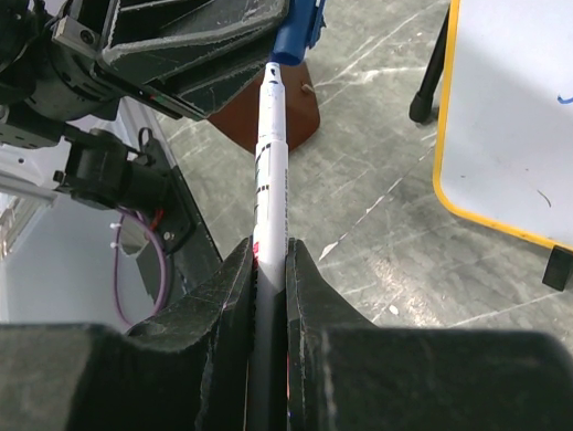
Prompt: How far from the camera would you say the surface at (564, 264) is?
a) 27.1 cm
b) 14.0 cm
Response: a)

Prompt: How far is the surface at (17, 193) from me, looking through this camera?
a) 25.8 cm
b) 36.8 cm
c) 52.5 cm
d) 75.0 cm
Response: d)

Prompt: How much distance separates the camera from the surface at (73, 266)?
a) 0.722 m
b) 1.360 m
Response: a)

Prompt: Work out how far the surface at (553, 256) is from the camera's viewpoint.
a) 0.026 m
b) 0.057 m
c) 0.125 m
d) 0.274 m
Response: d)

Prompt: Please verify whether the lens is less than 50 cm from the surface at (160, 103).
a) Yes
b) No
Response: a)

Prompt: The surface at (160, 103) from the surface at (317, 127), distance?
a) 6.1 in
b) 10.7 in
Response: b)

